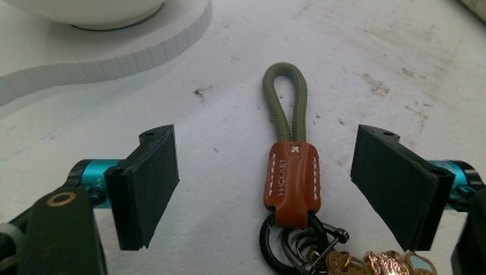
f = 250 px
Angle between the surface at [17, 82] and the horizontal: 73°
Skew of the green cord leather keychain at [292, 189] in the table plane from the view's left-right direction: 88°
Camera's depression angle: 55°
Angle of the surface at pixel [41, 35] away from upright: 89°
